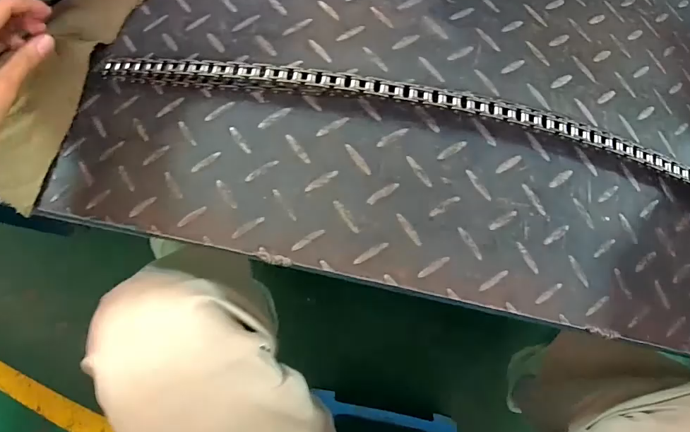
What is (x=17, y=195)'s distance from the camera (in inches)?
11.33

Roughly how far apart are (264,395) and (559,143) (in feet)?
0.896

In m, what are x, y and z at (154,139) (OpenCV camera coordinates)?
(-0.135, -0.058, 0.290)

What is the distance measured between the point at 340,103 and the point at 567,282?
19.0 centimetres

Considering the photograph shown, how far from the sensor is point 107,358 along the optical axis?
0.780 feet

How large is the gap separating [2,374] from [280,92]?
1.333 metres

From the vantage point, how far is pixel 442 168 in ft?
0.902

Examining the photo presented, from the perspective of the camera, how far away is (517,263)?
0.856ft

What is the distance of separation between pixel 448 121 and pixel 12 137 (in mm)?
360

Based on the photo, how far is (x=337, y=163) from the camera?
27.9cm

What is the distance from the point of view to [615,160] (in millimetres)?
273

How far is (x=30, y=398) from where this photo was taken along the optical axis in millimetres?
949

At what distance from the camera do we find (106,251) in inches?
35.92

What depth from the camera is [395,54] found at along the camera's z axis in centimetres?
29.4

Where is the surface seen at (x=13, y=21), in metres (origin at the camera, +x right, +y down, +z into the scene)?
(-0.260, -0.175, 0.256)

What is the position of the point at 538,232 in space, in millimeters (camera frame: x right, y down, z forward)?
(127, 7, 264)
